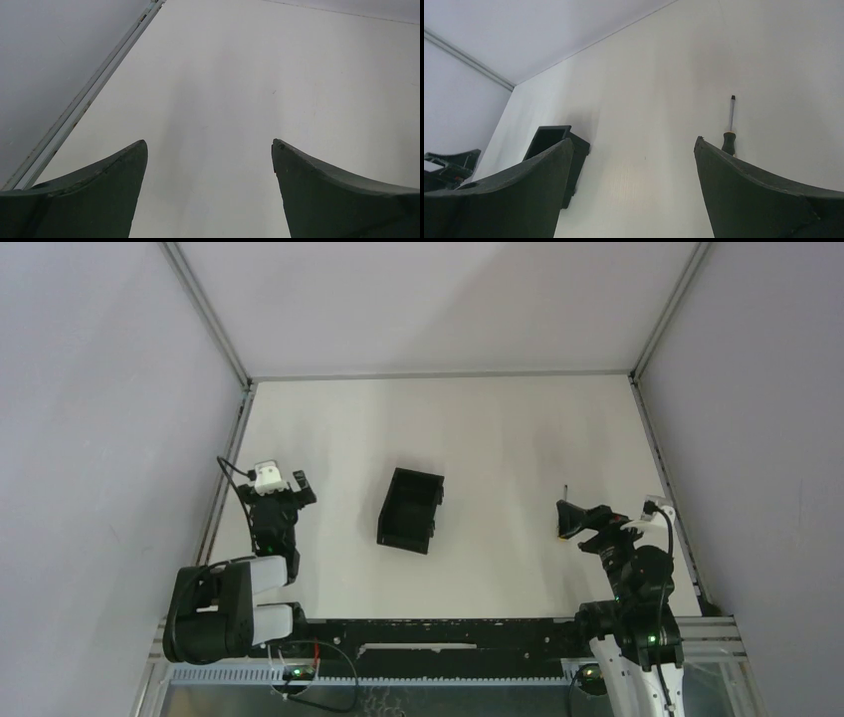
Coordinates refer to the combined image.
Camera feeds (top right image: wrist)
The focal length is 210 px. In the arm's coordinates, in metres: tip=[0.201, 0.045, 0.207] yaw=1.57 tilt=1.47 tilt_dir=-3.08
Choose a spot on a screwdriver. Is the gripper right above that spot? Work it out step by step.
Screwdriver: at (730, 121)
Going straight down, the gripper lands at: (711, 196)
Error right in the image ≈ 0.048 m
Error up in the image ≈ 0.104 m
Image right, in the arm's axes = (cos(yaw), sin(yaw)) = (cos(1.57), sin(1.57)) = (0.001, 1.000)
Image up, in the arm's axes = (-sin(yaw), cos(yaw)) = (-1.000, 0.001)
Move = error right × image right + error up × image up = 0.048 × (0.001, 1.000) + 0.104 × (-1.000, 0.001) = (-0.104, 0.048) m
New position = tip + move = (0.201, 0.045) + (-0.104, 0.048) = (0.097, 0.093) m
Distance to move = √((-0.104)² + 0.048²) = 0.115 m
Lined up (within 0.02 m)? 0.115 ≥ 0.02, so no
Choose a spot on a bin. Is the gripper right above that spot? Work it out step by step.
Bin: at (578, 148)
Going straight down, the gripper lands at: (711, 196)
Error right in the image ≈ -0.249 m
Error up in the image ≈ 0.120 m
Image right, in the arm's axes = (cos(yaw), sin(yaw)) = (cos(1.57), sin(1.57)) = (0.001, 1.000)
Image up, in the arm's axes = (-sin(yaw), cos(yaw)) = (-1.000, 0.001)
Move = error right × image right + error up × image up = -0.249 × (0.001, 1.000) + 0.120 × (-1.000, 0.001) = (-0.120, -0.249) m
New position = tip + move = (0.201, 0.045) + (-0.120, -0.249) = (0.081, -0.204) m
Distance to move = √((-0.120)² + (-0.249)²) = 0.276 m
Lined up (within 0.02 m)? 0.276 ≥ 0.02, so no
